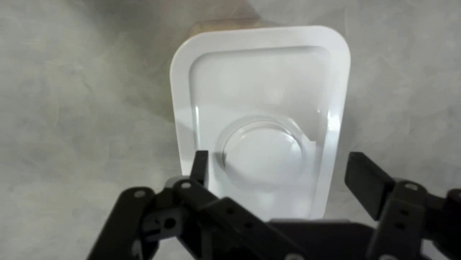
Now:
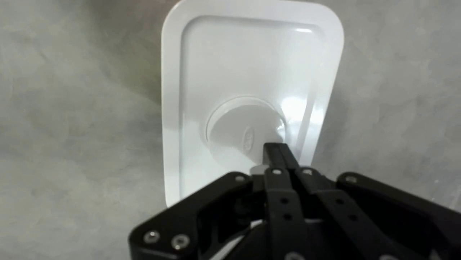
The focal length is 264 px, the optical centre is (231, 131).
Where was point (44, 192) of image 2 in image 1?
[84, 212]
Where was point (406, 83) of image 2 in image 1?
[437, 95]
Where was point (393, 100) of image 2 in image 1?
[424, 112]
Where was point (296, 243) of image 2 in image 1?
on the gripper
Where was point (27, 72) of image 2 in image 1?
[73, 101]
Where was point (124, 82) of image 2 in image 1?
[161, 106]
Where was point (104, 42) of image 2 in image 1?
[143, 71]
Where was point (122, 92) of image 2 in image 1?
[159, 115]
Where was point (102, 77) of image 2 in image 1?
[140, 103]
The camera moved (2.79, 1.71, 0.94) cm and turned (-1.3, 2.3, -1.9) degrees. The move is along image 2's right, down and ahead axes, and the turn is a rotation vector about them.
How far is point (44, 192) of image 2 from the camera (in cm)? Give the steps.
In image 1: (84, 212)
Lens distortion: small
Corrected for the turn = (84, 212) rotated by (1.3, -2.3, 1.9) degrees = (68, 202)
Parallax in x = 68 - 44 = 24 px
Pixels from centre = 68 - 231 = -163 px
Depth = (focal length * move right - pixels from centre * move ahead) / parallax = (264 * 2.79 - (-163) * 0.94) / 24 = (736.56 - (-153.22)) / 24 = 889.78 / 24 = 37.1 cm
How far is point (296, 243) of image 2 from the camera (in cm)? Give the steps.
In image 1: it moves with the camera, so can't triangulate
Depth by eye ≈ 7.5 cm
